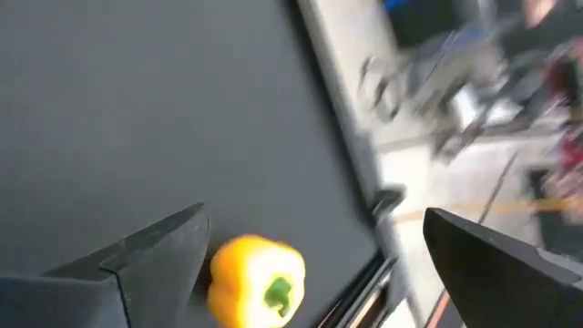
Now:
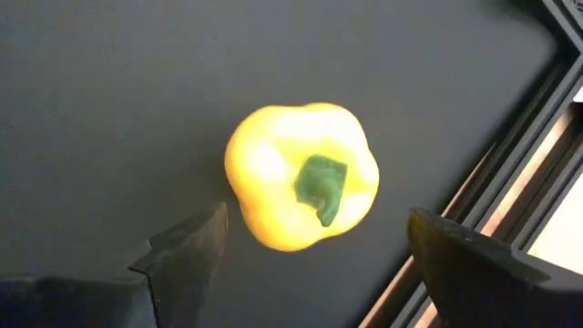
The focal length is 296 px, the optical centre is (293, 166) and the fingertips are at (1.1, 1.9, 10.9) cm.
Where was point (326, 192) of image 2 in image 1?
[284, 299]
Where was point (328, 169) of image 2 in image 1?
[284, 287]
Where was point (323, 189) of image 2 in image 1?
[283, 297]
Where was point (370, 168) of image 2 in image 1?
[300, 293]
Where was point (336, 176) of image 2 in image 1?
[286, 292]
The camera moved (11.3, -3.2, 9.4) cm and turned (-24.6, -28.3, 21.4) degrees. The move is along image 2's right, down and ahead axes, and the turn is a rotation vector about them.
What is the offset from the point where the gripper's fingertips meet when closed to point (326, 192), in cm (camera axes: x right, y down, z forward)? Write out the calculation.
Same point in image 1: (284, 299)
Lens distortion: small
Corrected for the turn = (284, 299) rotated by (24.6, 28.3, -21.4) degrees = (463, 138)
Parallax in x = 463 − 326 = 137 px
Pixels from centre = 463 − 293 = 170 px
Depth = (focal length × move right − pixels from centre × move ahead) ÷ parallax = (296 × 11.3 − 170 × 9.4) ÷ 137 = (3344.8 − 1598) ÷ 137 = 1746.8 ÷ 137 = 12.8 cm
Right of the camera = (x − centre x) × depth ÷ focal length = (326 − 293) × 12.8 ÷ 296 = 1.4 cm
Down from the camera = (y − centre y) × depth ÷ focal length = (192 − 166) × 12.8 ÷ 296 = 1.1 cm
Offset = (right, down, depth) − fingertips = (1.4, 1.1, 12.8) − (1.1, 1.9, 10.9) = (0.3, -0.8, 1.9) cm
Between the fingers? no
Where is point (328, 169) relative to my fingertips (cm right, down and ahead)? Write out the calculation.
Same point in image 1: (284, 287)
Lens distortion: small
Corrected for the turn = (284, 287) rotated by (24.6, 28.3, -21.4) degrees = (460, 126)
Parallax in x = 460 − 328 = 132 px
Pixels from centre = 460 − 293 = 167 px
Depth = (focal length × move right − pixels from centre × move ahead) ÷ parallax = (296 × 11.3 − 167 × 9.4) ÷ 132 = (3344.8 − 1569.8) ÷ 132 = 1775 ÷ 132 = 13.4 cm
Right of the camera = (x − centre x) × depth ÷ focal length = (328 − 293) × 13.4 ÷ 296 = 1.6 cm
Down from the camera = (y − centre y) × depth ÷ focal length = (169 − 166) × 13.4 ÷ 296 = 0.1 cm
Offset = (right, down, depth) − fingertips = (1.6, 0.1, 13.4) − (1.1, 1.9, 10.9) = (0.5, -1.8, 2.5) cm
Between the fingers? no
